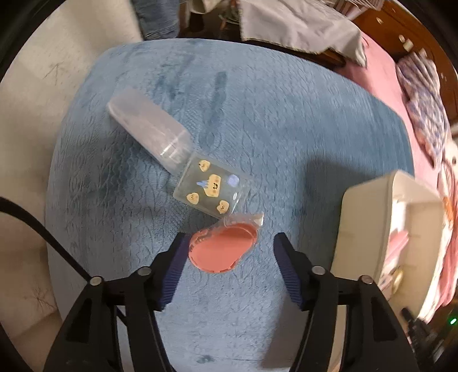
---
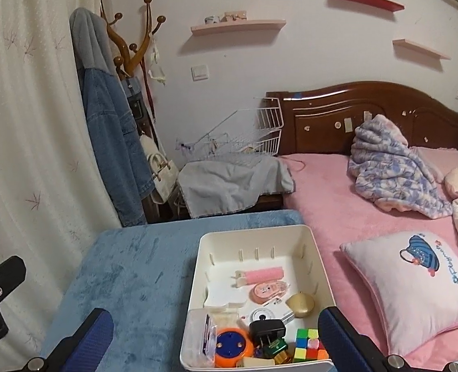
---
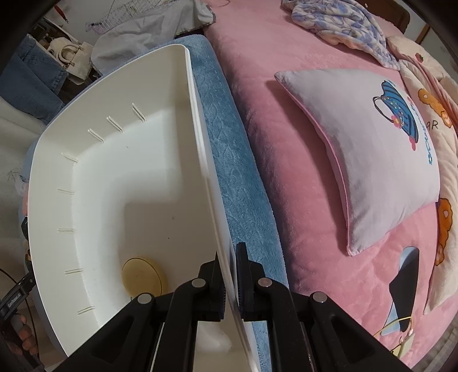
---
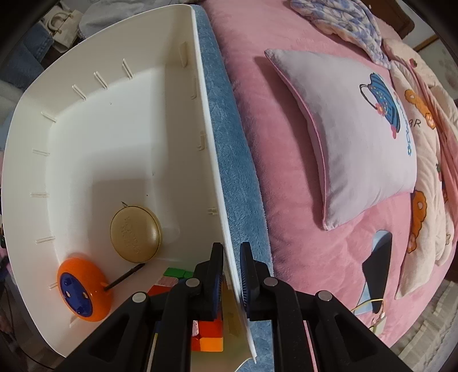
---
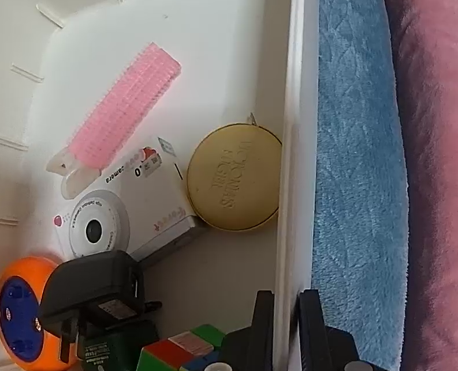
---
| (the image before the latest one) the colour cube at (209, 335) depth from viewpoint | 10.4 cm |
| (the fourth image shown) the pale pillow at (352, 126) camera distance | 22.4 cm |
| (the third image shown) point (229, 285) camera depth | 7.9 cm |
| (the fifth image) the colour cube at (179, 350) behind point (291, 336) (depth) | 3.7 cm |
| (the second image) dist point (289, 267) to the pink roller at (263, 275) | 7.3 cm |
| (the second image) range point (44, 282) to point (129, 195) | 52.8 cm |
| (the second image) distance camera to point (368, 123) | 124.9 cm |
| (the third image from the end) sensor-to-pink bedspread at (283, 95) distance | 32.0 cm |
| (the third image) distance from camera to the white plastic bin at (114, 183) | 18.2 cm |
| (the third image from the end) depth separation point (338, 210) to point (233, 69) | 6.7 cm |
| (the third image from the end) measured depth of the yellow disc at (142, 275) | 14.9 cm |
